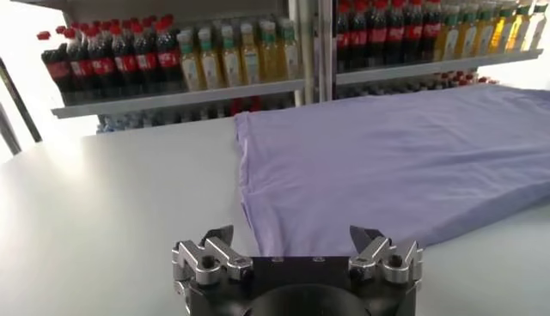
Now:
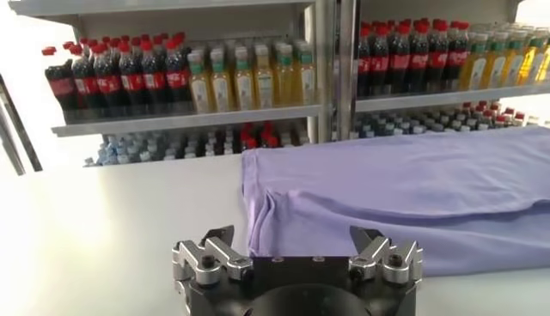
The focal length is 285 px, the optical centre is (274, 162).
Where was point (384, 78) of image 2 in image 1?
[363, 52]
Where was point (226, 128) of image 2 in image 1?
[217, 105]
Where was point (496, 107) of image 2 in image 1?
[471, 77]
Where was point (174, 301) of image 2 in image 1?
[178, 211]
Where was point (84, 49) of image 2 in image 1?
[77, 33]
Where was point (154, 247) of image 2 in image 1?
[159, 181]
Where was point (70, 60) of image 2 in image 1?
[64, 44]
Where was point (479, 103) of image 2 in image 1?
[456, 74]
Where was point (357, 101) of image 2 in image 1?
[338, 75]
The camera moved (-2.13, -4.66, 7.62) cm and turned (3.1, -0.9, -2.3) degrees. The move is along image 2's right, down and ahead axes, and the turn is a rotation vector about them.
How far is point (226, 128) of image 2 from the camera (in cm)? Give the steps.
In image 1: (217, 105)
Lens distortion: small
Without the rotation = (217, 105) rotated by (-3.1, 0.9, 2.3) degrees = (224, 119)
Disparity in y = 119 - 128 = -9 px, too small to triangulate
Depth by eye ≈ 120.7 cm
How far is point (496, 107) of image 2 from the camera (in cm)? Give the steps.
In image 1: (471, 77)
Lens distortion: small
Without the rotation = (471, 77) rotated by (-3.1, 0.9, 2.3) degrees = (478, 101)
Disparity in x = 478 - 496 = -18 px
Pixels from centre = 478 - 274 = 204 px
Depth = (focal length × move right - pixels from centre × move ahead) / disparity = (285 × (-2.13) - 204 × 7.62) / (-18) = (-607.05 - 1554.48) / (-18) = -2161.53 / (-18) = 120.1 cm
